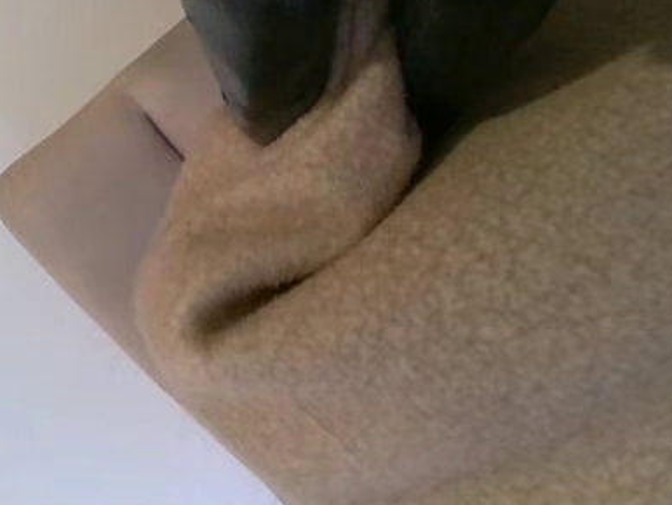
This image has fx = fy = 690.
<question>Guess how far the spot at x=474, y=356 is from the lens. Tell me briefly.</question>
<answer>Maybe 6.7 cm.</answer>
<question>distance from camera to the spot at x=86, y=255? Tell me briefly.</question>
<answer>About 83.5 cm.</answer>
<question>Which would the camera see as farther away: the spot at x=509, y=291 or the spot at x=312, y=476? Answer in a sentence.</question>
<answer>The spot at x=312, y=476 is further away.</answer>
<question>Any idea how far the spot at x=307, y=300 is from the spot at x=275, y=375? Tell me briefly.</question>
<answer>Somewhere around 0.9 cm.</answer>
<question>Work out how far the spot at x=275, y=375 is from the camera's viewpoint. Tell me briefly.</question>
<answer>Estimated at 7.9 cm.</answer>
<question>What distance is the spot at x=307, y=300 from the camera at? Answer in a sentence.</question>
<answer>It's roughly 7.8 cm from the lens.</answer>
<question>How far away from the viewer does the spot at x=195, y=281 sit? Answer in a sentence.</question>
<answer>It's 8.5 cm away.</answer>
